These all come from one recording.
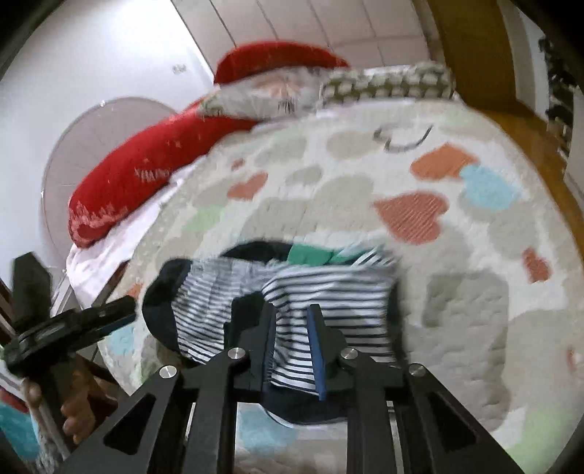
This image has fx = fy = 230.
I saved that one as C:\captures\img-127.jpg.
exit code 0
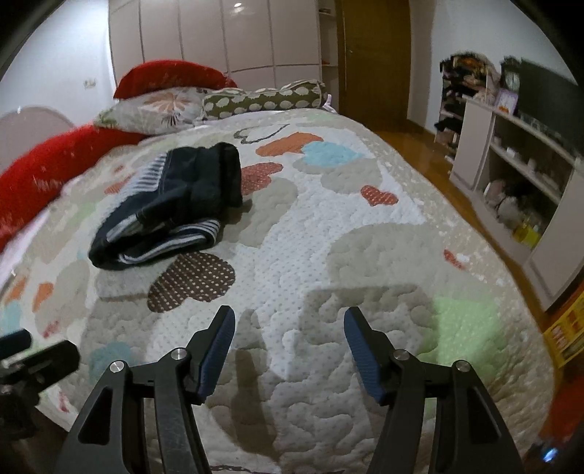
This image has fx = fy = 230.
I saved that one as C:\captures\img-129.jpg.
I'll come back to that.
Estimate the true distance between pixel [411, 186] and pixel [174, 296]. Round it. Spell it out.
Thirty centimetres

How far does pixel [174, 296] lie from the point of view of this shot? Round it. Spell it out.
Sixteen centimetres

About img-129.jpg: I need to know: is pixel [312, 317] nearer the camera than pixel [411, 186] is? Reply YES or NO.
YES

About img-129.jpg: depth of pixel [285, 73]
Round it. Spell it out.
One hundred fifty-nine centimetres

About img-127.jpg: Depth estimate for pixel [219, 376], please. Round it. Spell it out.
Six centimetres

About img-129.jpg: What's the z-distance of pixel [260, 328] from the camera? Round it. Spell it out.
Fourteen centimetres

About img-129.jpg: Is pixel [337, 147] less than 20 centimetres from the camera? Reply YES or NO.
NO

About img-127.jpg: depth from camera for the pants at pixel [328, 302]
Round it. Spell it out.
Fifteen centimetres

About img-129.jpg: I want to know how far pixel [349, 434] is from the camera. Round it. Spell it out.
Nine centimetres

